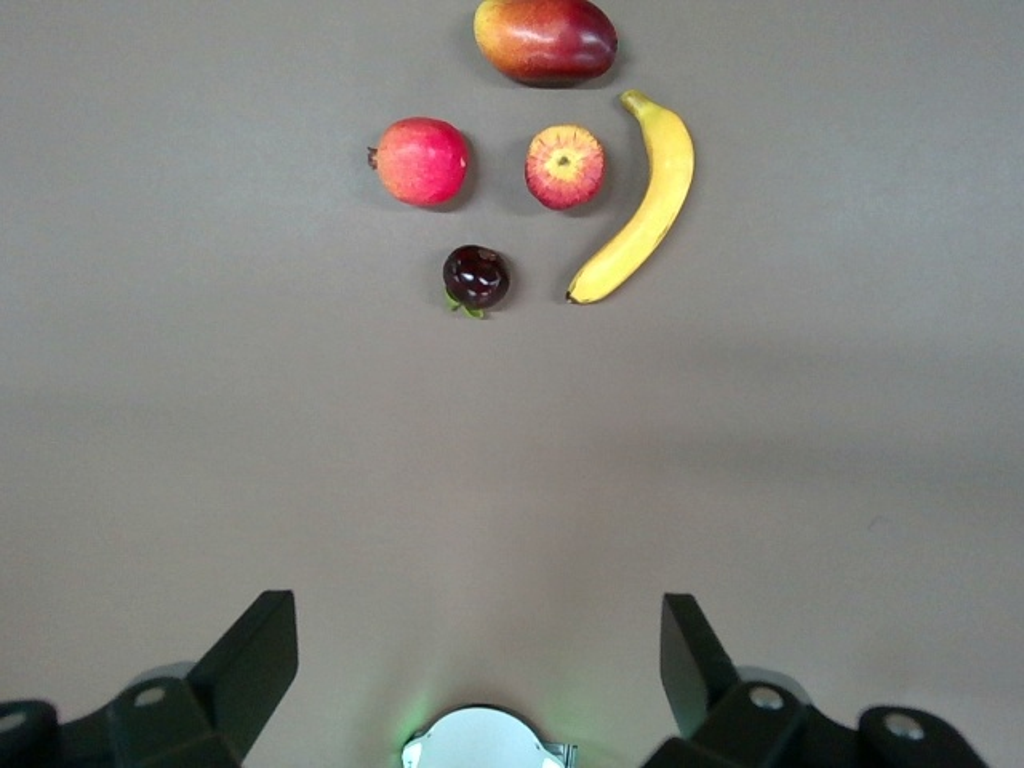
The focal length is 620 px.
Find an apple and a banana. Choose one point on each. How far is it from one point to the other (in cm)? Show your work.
Apple: pixel (565, 167), depth ~ 51.5 cm
Banana: pixel (648, 200), depth ~ 54.0 cm
Offset across the image ~ 7.7 cm
Depth offset = 54.0 - 51.5 = 2.5 cm
Distance = sqrt(offset across the image**2 + depth offset**2) = sqrt(7.7**2 + 2.5**2) = 8.1 cm
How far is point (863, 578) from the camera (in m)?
0.65
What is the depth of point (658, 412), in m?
0.62
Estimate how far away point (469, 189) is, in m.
0.59
